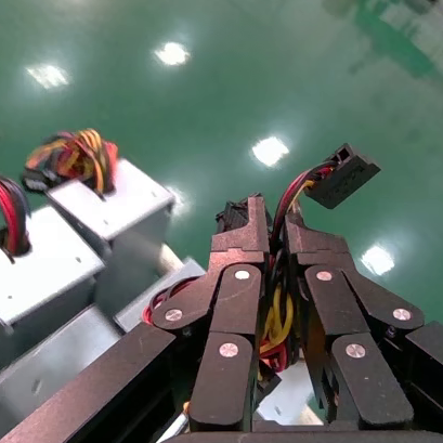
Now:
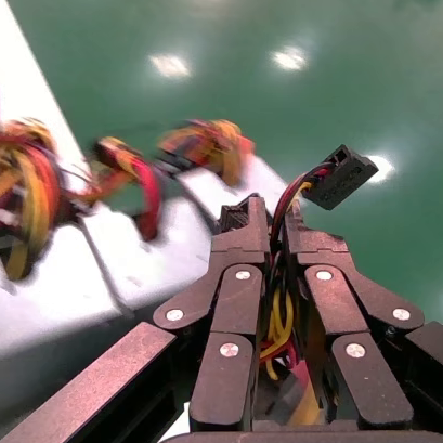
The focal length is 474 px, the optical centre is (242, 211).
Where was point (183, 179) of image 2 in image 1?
[52, 193]
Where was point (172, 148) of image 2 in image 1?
[35, 165]
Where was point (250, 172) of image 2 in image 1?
[118, 172]
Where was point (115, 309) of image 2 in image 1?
out of view
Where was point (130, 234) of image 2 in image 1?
out of view
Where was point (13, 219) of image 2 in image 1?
out of view
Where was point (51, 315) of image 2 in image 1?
out of view
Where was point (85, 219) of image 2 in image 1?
out of view
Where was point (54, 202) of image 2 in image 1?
out of view
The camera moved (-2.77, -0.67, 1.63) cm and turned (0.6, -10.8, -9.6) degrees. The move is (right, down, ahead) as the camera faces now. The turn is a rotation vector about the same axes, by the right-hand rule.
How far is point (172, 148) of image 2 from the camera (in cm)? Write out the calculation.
Match in image 1: (35, 165)
Lens distortion: small
Corrected for the turn = (35, 165) rotated by (-0.6, 10.8, 9.6) degrees = (143, 148)
Disparity in x = 143 - 172 = -29 px
Pixels from centre = 143 - 242 = -99 px
Depth = (focal length * move right - pixels from centre * move ahead) / disparity = (474 * (-2.77) - (-99) * 1.63) / (-29) = (-1312.98 - (-161.37)) / (-29) = -1151.61 / (-29) = 39.7 cm
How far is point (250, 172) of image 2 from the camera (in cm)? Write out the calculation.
Match in image 1: (118, 172)
Lens distortion: small
Corrected for the turn = (118, 172) rotated by (-0.6, 10.8, 9.6) degrees = (217, 166)
Disparity in x = 217 - 250 = -33 px
Pixels from centre = 217 - 242 = -25 px
Depth = (focal length * move right - pixels from centre * move ahead) / disparity = (474 * (-2.77) - (-25) * 1.63) / (-33) = (-1312.98 - (-40.75)) / (-33) = -1272.23 / (-33) = 38.6 cm
